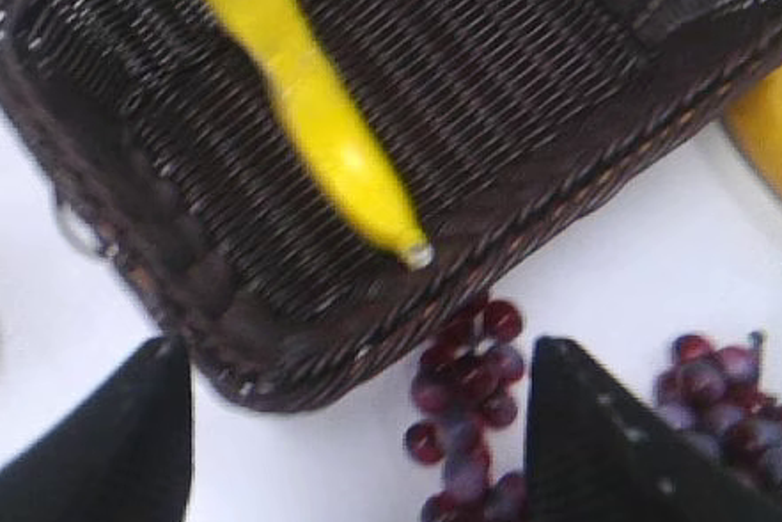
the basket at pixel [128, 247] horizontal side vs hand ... left
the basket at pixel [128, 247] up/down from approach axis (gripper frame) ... down 5cm
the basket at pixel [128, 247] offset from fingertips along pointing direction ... 16cm
